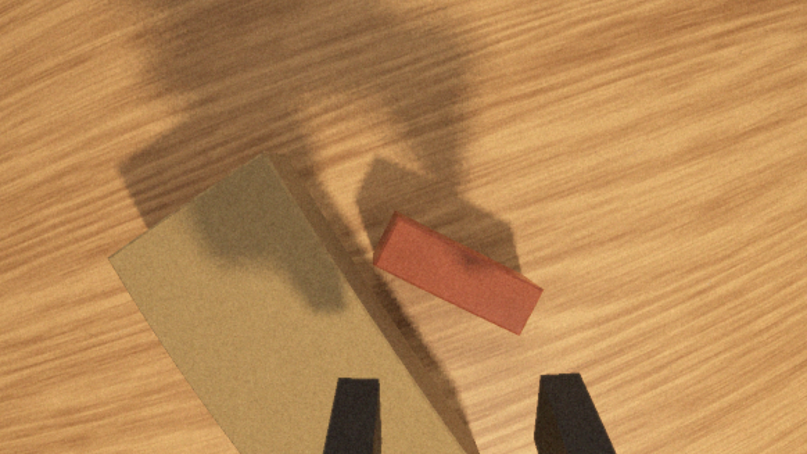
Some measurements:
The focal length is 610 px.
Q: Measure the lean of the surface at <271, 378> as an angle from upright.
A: 90°.
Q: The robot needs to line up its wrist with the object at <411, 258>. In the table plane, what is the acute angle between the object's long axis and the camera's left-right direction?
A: 27°.
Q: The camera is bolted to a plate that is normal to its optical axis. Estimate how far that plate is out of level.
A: 6°.
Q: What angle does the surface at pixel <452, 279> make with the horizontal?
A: 0°.
